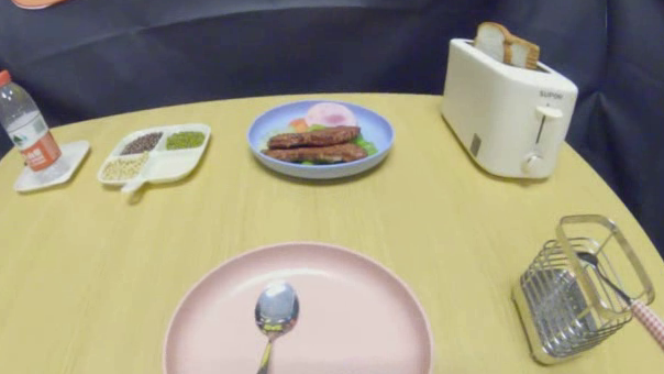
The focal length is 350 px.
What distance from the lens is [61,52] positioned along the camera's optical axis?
576 millimetres

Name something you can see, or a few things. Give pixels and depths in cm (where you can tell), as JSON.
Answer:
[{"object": "white toaster", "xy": [507, 109], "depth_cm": 38.2}, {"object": "wooden table", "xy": [35, 295], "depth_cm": 26.0}, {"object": "fork", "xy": [639, 314]}, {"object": "pink plate", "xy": [364, 341], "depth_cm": 25.2}, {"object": "wire cutlery holder", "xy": [568, 295]}, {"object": "water bottle", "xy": [24, 122]}]

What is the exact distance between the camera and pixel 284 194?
415 millimetres

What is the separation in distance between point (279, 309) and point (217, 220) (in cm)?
15.4

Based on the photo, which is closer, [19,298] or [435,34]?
[19,298]

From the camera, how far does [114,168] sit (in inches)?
17.00

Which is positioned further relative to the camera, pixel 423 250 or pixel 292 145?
pixel 292 145

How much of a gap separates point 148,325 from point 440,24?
2.690 feet

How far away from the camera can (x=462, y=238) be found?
1.192ft

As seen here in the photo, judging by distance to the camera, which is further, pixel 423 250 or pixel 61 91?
pixel 61 91

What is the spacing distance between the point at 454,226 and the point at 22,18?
976mm

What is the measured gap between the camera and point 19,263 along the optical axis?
0.293 m

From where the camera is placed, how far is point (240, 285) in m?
0.286

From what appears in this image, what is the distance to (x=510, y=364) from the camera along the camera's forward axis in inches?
9.33

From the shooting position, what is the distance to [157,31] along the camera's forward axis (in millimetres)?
620

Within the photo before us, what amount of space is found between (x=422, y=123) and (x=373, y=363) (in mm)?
453

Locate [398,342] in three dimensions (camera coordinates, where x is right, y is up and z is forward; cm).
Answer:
(5.7, -13.5, 24.8)

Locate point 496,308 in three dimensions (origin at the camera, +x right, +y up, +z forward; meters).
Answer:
(0.160, -0.120, 0.288)
